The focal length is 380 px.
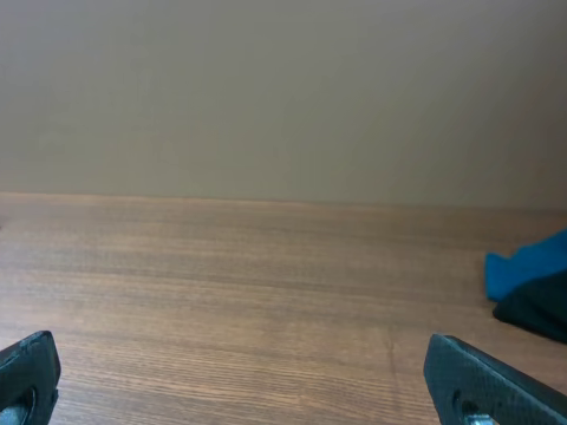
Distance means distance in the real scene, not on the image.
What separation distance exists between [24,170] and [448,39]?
2.305 feet

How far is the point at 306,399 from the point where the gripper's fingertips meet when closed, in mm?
233

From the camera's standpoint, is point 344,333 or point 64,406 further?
point 344,333

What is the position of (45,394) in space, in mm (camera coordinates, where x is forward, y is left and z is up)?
(84, 55, -42)

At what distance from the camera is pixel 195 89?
559mm

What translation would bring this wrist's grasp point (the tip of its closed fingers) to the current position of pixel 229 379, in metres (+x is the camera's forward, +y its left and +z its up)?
(0.217, 0.036, -0.103)

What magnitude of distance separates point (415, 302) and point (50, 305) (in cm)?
38.4

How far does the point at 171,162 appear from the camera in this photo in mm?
615

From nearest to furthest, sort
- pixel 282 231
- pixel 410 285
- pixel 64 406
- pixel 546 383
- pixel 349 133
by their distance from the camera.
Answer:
pixel 64 406 < pixel 546 383 < pixel 410 285 < pixel 282 231 < pixel 349 133

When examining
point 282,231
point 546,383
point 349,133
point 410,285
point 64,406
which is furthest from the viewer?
point 349,133

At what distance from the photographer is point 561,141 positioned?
56.5 cm

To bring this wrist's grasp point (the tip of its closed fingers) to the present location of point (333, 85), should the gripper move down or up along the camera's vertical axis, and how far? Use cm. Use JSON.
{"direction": "up", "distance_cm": 21.4}

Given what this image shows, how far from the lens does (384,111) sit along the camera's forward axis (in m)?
0.559

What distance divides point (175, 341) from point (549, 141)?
56.4 centimetres

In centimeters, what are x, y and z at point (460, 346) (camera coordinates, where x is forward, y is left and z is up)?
(8.7, -3.8, -2.9)

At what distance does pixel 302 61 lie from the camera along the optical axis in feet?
1.753

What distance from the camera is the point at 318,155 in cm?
59.5

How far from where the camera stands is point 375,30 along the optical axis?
0.512 m

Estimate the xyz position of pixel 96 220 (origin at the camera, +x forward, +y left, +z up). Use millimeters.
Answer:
(563, 287, -12)

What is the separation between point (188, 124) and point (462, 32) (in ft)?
1.299

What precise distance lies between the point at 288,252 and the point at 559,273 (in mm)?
283

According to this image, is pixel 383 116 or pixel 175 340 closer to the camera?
pixel 175 340

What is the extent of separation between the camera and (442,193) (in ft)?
2.001

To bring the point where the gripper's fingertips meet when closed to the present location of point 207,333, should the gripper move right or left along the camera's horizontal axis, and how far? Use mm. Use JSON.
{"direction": "left", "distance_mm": 64}

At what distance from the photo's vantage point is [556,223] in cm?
57.1

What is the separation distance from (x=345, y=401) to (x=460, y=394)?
0.781ft

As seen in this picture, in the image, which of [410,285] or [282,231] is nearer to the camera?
[410,285]
